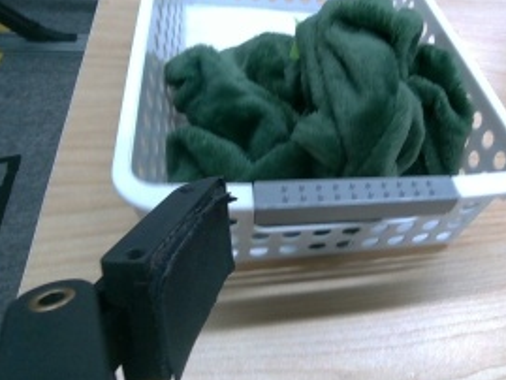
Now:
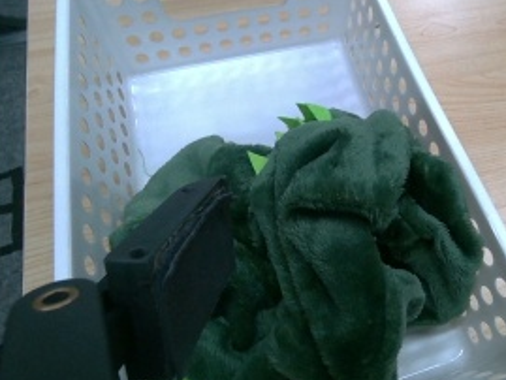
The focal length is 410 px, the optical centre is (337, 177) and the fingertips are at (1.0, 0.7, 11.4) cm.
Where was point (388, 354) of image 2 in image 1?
[395, 130]
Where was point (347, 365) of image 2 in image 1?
[360, 133]
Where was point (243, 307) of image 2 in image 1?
[268, 133]
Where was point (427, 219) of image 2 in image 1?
[431, 84]
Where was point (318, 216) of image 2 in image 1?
[354, 30]
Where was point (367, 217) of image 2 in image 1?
[392, 32]
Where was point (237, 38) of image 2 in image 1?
out of view
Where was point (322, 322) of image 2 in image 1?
[345, 101]
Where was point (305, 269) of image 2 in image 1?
[336, 63]
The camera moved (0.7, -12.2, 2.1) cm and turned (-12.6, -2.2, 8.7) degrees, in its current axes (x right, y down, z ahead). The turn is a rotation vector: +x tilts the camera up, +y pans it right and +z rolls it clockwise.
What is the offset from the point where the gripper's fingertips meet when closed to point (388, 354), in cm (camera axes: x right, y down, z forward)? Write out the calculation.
In image 1: (395, 130)
Lens distortion: small
Corrected for the turn = (395, 130) rotated by (12.6, 2.2, -8.7) degrees = (399, 24)
Parallax in y = 24 - 354 = -330 px
Pixels from centre = 24 - 177 = -153 px
Depth = (focal length * move down - pixels from centre * move ahead) / parallax = (410 * (-12.2) - (-153) * 2.1) / (-330) = (-5002 - (-321.3)) / (-330) = -4680.7 / (-330) = 14.2 cm
Right of the camera = (x - centre x) * depth / focal length = (388 - 337) * 14.2 / 410 = 1.8 cm
Down from the camera = (y - centre y) * depth / focal length = (354 - 177) * 14.2 / 410 = 6.1 cm
From the fingertips = (right, down, depth) - fingertips = (1.8, 6.1, 14.2) - (1.0, 0.7, 11.4) = (0.8, 5.4, 2.8) cm
If I closed now, would that point be between the fingertips? no
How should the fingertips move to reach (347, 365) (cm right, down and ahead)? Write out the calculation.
In image 1: (360, 133)
Lens distortion: small
Corrected for the turn = (360, 133) rotated by (12.6, 2.2, -8.7) degrees = (363, 34)
Parallax in y = 34 - 365 = -331 px
Pixels from centre = 34 - 177 = -143 px
Depth = (focal length * move down - pixels from centre * move ahead) / parallax = (410 * (-12.2) - (-143) * 2.1) / (-331) = (-5002 - (-300.3)) / (-331) = -4701.7 / (-331) = 14.2 cm
Right of the camera = (x - centre x) * depth / focal length = (347 - 337) * 14.2 / 410 = 0.3 cm
Down from the camera = (y - centre y) * depth / focal length = (365 - 177) * 14.2 / 410 = 6.5 cm
From the fingertips = (right, down, depth) - fingertips = (0.3, 6.5, 14.2) - (1.0, 0.7, 11.4) = (-0.7, 5.8, 2.8) cm
If I closed now, would that point be between the fingertips? no
